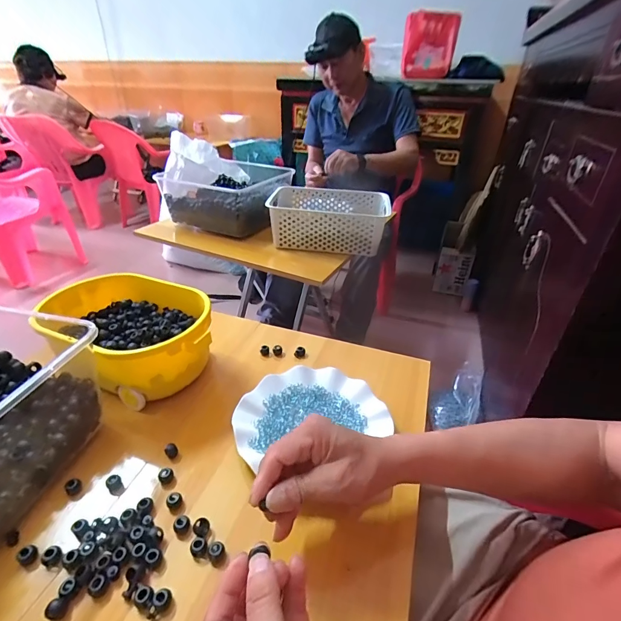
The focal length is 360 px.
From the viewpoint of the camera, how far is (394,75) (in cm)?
221.8

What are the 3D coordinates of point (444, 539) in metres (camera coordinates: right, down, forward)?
(0.154, 0.264, 0.415)

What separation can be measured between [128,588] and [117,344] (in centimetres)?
28.6

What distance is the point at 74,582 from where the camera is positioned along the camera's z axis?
0.305m

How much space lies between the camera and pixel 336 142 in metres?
1.498

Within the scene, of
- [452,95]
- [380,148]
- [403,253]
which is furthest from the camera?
[403,253]

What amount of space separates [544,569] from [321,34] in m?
1.512

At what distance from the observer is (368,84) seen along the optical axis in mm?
1369

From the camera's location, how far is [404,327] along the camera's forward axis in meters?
1.599

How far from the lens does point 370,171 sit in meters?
1.286

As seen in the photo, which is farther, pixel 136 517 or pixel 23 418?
pixel 23 418

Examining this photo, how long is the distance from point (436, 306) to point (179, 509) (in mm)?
1504

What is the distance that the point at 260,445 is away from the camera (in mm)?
414

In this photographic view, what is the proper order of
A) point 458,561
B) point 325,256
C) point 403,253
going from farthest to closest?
point 403,253, point 325,256, point 458,561

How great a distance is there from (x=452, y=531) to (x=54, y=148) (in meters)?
2.678

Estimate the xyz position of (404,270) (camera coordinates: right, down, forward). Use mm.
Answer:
(513, -219, 1966)

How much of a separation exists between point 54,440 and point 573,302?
1195 millimetres

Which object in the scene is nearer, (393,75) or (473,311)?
(473,311)

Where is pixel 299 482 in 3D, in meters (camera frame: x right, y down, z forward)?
(-0.009, 0.140, 0.292)

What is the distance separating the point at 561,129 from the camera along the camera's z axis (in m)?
0.966

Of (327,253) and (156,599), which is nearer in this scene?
(156,599)

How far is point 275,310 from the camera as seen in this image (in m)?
1.217

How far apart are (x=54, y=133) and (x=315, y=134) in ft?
5.215
